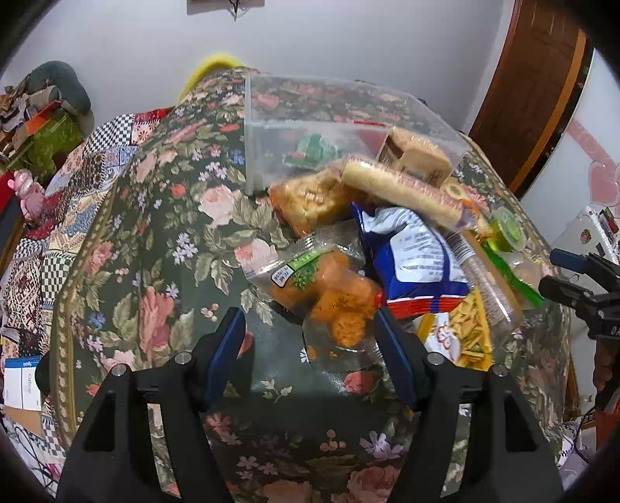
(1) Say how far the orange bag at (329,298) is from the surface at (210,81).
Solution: 58.4 cm
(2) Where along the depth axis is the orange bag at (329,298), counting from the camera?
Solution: 12.9 cm
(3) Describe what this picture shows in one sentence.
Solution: A pile of packaged food spills from a clear plastic bin onto a dark green floral cloth, with black and blue gripper fingers reaching in from the bottom edge.
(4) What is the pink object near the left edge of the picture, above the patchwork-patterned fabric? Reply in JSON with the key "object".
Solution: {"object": "small pink stuffed toy or figurine"}
